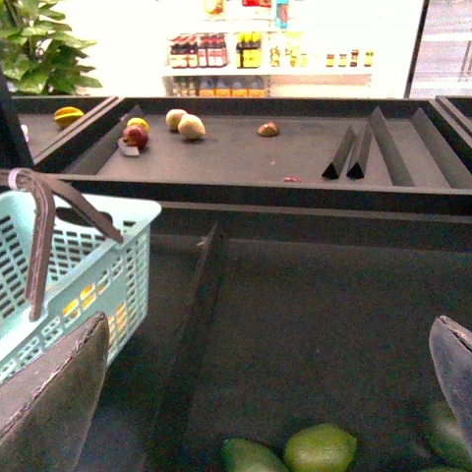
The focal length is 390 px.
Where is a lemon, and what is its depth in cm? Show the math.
Position in the image: (323, 447)
Edges: (285, 447), (356, 447)
Size in the image = 356 - 285 = 71 px
True size ~ 7.8 cm
Distance from the camera = focal length * true size / size in the image = 390 * 7.8 / 71 = 42.8 cm
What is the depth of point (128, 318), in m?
0.545
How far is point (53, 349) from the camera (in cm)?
8.1
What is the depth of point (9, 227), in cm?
58.1
